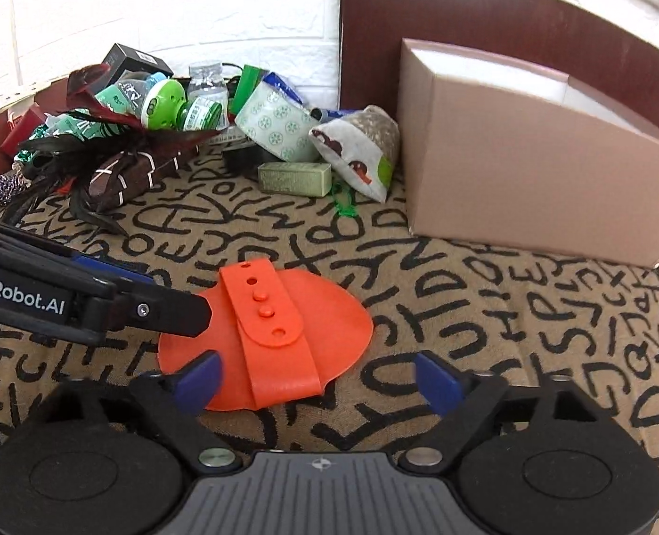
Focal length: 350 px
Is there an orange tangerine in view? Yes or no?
no
